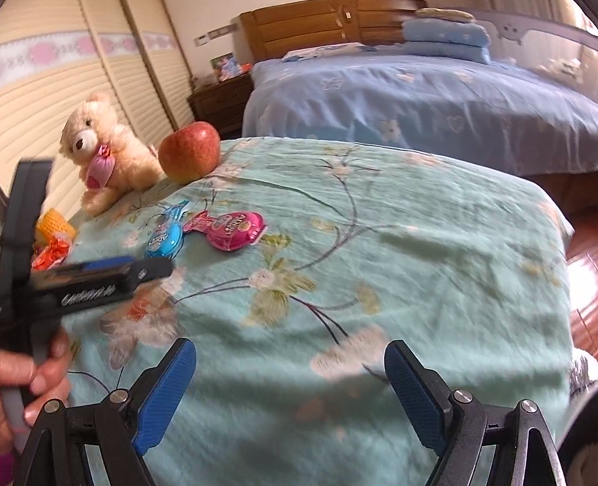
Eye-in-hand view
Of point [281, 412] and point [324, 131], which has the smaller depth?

Point [281, 412] is closer to the camera.

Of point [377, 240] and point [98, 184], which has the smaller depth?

Point [377, 240] is closer to the camera.

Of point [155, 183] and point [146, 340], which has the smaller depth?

Point [146, 340] is closer to the camera.

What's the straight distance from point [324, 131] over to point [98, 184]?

Straight line: 39.8 centimeters.

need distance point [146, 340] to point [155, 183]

Straight line: 31.7 centimeters.

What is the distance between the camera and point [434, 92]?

Looks like 40.2 centimeters.

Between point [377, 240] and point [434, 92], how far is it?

Straight line: 41.5 centimeters.

